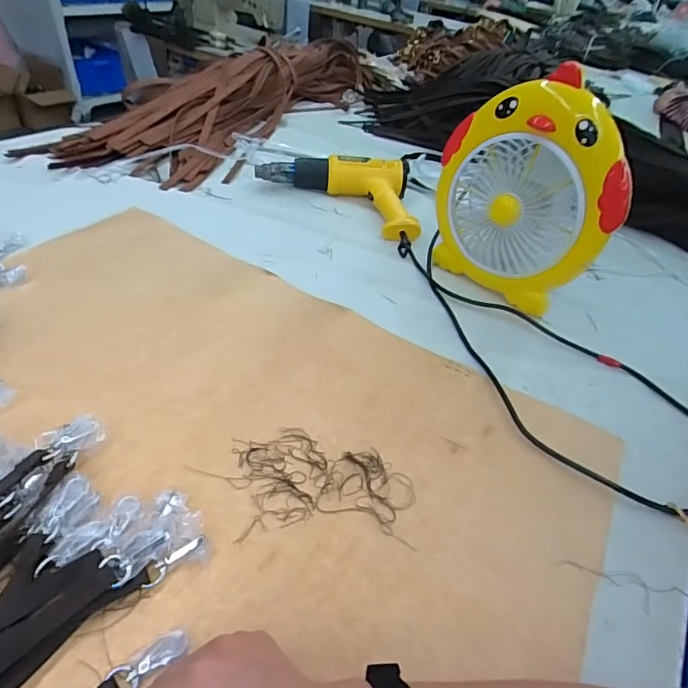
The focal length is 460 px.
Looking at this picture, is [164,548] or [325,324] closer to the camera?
[164,548]

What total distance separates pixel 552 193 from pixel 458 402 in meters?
0.286

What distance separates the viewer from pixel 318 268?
696mm

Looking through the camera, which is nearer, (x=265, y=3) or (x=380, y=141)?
(x=380, y=141)

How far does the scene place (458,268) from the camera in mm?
711

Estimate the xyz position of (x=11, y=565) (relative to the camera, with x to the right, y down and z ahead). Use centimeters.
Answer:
(-25.1, 16.7, 35.0)

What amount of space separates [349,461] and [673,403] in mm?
411

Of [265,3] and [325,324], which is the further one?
[265,3]

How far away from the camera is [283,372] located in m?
0.538

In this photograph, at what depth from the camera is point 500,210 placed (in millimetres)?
596

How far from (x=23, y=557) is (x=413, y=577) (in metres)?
0.300

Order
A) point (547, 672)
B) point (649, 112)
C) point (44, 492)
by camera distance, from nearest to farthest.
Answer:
point (547, 672) → point (44, 492) → point (649, 112)

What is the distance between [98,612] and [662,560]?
462mm

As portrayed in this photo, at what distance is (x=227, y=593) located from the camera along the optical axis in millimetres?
360

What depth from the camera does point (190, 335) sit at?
1.829ft

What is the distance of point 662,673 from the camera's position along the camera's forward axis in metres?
0.343

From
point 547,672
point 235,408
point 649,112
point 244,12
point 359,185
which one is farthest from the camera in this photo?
point 244,12

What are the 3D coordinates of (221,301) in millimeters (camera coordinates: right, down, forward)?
(-159, -55, 602)

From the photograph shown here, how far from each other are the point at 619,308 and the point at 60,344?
758 millimetres

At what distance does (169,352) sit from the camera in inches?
21.13

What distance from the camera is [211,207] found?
2.620 feet

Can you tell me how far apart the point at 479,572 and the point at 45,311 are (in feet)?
1.805

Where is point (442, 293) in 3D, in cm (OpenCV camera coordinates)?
(14.0, -7.3, 66.4)
